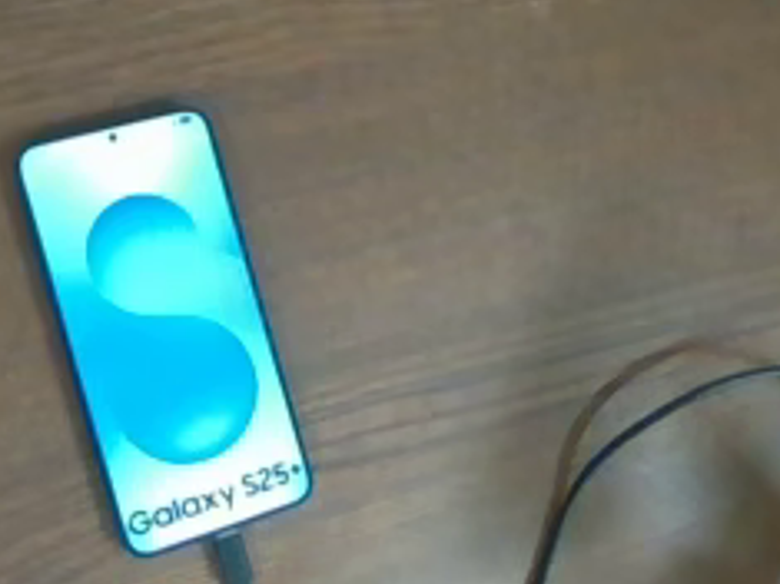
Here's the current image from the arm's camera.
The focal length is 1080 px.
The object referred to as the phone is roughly 157 mm long.
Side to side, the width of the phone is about 72 mm.
